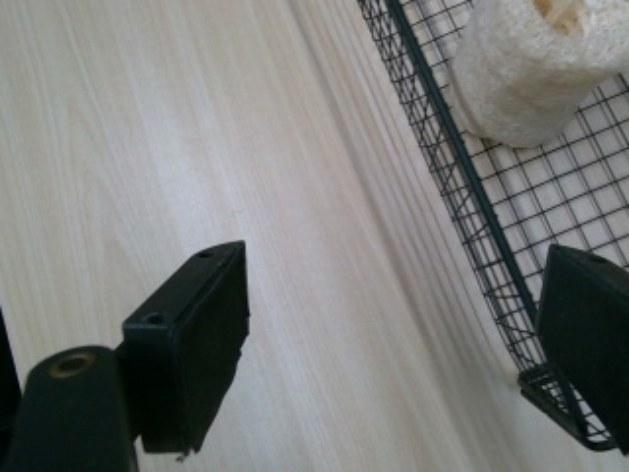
Operator: Range to the off-white loofah-like cylinder at (551, 67) in centimeters?
Robot: 13.6
Operator: is the spot at (396, 301) further away than 14 centimetres from cam
(Y/N)
Robot: Y
Operator: Who's farther from the camera here, the spot at (4, 71) or the spot at (602, 176)?
Robot: spot at (4, 71)
Operator: What depth does the camera see the spot at (443, 278) at in centimeters?
Robot: 20.4
Operator: Is the spot at (272, 138) out past 9.3 centimetres from the camera? (Y/N)
Robot: Y
